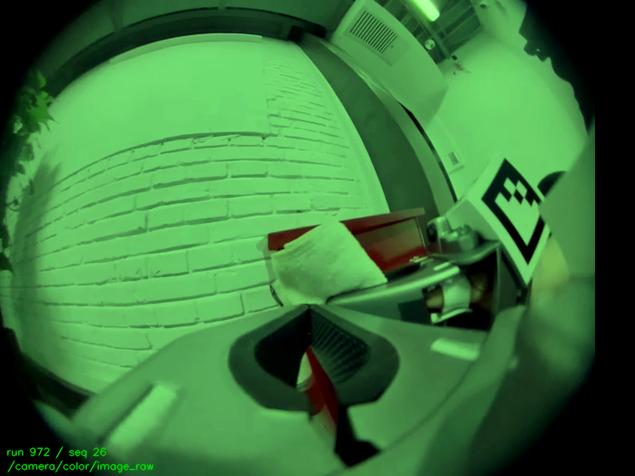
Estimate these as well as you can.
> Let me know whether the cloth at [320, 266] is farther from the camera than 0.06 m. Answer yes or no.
yes
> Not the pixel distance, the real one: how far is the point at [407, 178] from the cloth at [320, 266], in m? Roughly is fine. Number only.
0.58
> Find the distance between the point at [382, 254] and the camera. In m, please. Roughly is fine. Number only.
0.20
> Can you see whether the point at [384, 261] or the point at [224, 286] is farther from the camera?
point at [224, 286]
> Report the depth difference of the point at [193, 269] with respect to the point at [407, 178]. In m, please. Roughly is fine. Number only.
-0.16
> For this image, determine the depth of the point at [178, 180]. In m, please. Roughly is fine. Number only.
0.30
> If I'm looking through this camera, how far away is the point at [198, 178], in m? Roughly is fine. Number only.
0.33
